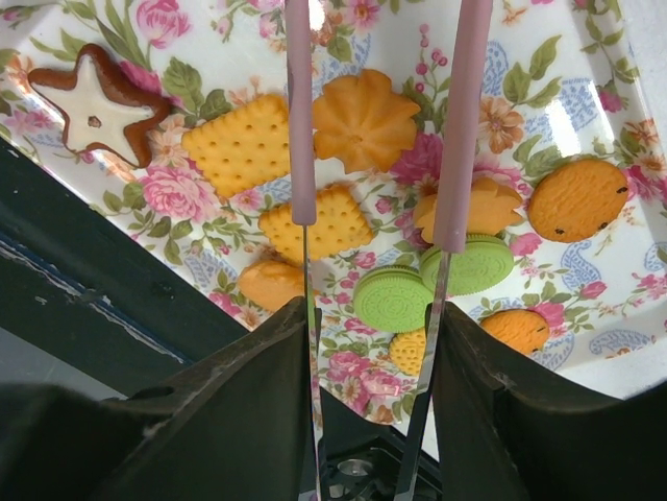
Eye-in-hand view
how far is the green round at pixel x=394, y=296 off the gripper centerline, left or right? Best guess: 10 mm to the right.
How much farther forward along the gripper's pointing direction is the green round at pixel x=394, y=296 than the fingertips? It's 51 mm.
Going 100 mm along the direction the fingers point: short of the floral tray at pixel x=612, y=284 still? no
